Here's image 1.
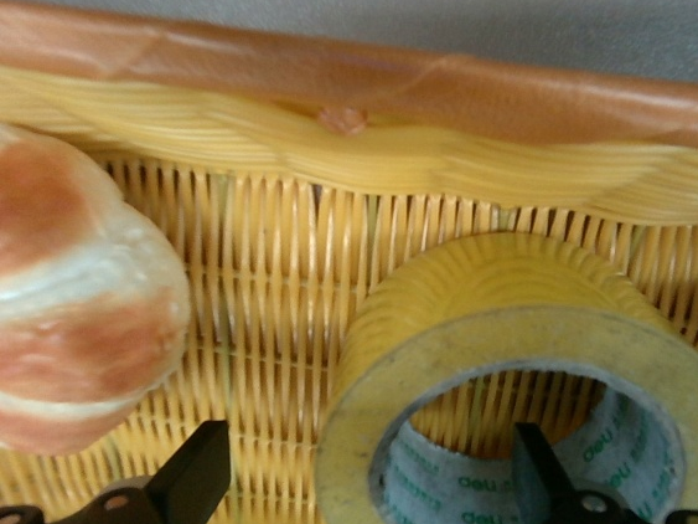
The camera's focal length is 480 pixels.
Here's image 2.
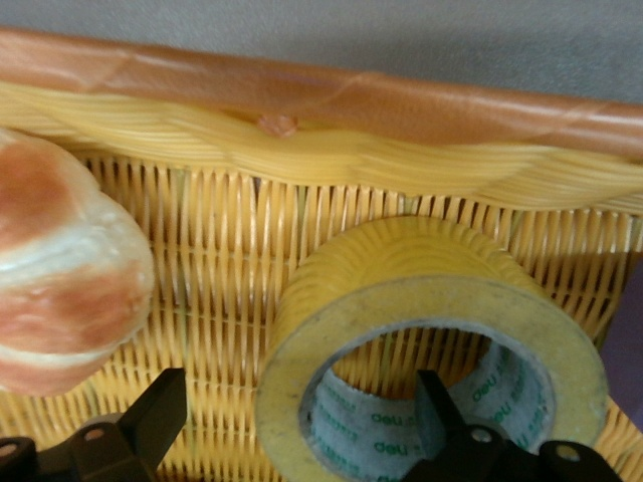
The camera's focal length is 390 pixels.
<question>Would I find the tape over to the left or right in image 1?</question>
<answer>Right</answer>
